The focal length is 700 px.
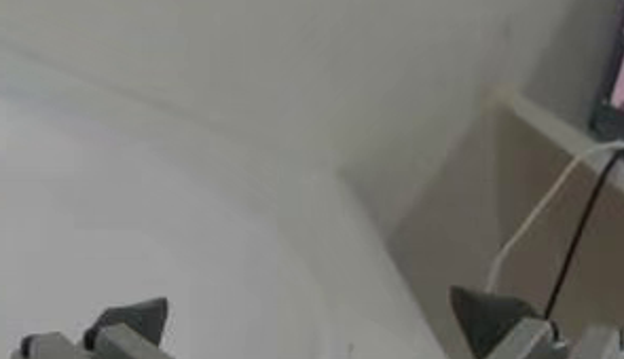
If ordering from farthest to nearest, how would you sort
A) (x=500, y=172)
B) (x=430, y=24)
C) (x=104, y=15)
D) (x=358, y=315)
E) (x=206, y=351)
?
(x=500, y=172), (x=430, y=24), (x=104, y=15), (x=358, y=315), (x=206, y=351)

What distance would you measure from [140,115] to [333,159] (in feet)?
0.723

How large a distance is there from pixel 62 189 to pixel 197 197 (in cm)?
9.1

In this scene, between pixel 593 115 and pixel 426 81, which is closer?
pixel 593 115

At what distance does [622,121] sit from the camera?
688 millimetres

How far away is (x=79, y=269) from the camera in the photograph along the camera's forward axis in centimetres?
37.5

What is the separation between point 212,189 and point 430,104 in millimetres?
350

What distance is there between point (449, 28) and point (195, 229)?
404 mm

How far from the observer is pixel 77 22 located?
25.74 inches

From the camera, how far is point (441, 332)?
880 millimetres

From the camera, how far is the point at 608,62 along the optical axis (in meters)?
0.687

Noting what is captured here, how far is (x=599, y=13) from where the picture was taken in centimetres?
76.2

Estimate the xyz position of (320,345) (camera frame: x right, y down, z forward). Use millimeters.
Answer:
(4, 86, 368)

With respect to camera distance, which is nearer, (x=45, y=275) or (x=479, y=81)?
(x=45, y=275)

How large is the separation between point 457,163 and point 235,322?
47.4 centimetres

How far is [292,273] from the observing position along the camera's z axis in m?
0.429

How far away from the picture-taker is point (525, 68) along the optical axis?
770mm

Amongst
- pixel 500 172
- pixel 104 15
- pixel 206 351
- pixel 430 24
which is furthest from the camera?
pixel 500 172

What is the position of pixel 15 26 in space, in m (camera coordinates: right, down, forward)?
(-0.282, -0.146, 0.644)

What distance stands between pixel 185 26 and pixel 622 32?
1.412 feet

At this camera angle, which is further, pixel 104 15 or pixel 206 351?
pixel 104 15

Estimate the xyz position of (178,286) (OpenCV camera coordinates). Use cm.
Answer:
(-7.7, 6.1, 40.1)

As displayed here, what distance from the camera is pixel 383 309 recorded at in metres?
0.513
